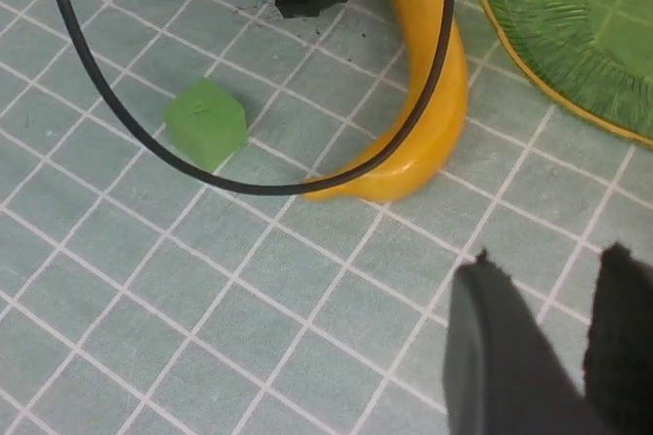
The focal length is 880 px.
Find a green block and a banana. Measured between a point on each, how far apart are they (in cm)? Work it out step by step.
Green block: at (206, 121), depth ≈ 50.7 cm
Banana: at (408, 170), depth ≈ 47.9 cm
Offset in the image plane ≈ 11.3 cm
Depth offset = 50.7 − 47.9 = 2.8 cm
Distance = √(offset in the image plane² + depth offset²) = √(11.3² + 2.8²) = 11.6 cm
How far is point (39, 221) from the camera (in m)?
0.52
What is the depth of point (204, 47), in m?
0.58
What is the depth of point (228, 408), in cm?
44.5
